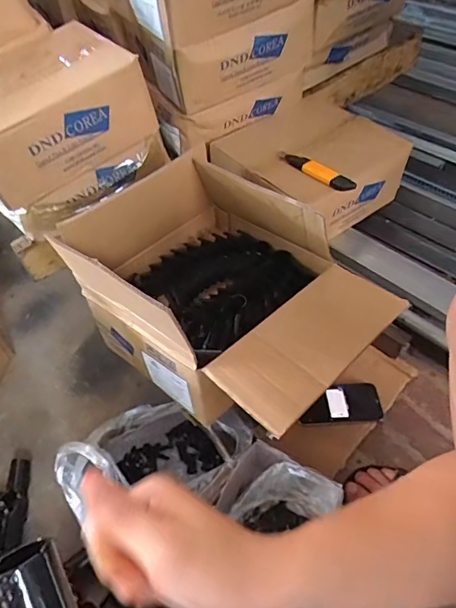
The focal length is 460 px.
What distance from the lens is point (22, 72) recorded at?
840mm

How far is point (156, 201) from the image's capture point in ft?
2.658

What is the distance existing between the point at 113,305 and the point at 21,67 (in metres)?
0.531

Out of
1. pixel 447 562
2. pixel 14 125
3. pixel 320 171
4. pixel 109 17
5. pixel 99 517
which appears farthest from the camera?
pixel 109 17

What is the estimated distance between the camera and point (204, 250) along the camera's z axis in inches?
34.02

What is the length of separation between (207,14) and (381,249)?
0.555 meters

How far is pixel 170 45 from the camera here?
814 millimetres

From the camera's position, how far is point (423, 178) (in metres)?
1.091

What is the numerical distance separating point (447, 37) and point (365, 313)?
1467mm

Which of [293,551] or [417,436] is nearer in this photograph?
[293,551]

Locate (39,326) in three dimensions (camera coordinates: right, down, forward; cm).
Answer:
(-41.4, 4.8, 98.9)

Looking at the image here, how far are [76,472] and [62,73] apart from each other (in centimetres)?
66.4

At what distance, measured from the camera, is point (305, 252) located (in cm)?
80.6

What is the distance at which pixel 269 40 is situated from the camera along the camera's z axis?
0.889 metres

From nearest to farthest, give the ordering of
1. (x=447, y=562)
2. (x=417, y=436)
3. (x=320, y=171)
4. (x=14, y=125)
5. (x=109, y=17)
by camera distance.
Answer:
(x=447, y=562), (x=14, y=125), (x=417, y=436), (x=320, y=171), (x=109, y=17)

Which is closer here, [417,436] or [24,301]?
[417,436]

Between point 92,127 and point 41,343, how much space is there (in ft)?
1.511

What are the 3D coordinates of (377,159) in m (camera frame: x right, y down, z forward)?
(0.313, -0.304, 0.959)

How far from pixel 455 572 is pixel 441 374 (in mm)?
559

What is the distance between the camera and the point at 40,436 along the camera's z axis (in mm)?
826

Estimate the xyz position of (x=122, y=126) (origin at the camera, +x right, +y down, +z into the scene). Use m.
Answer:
(-0.195, -0.325, 0.817)

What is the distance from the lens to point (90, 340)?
0.934 m

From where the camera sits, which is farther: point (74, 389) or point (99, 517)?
point (74, 389)
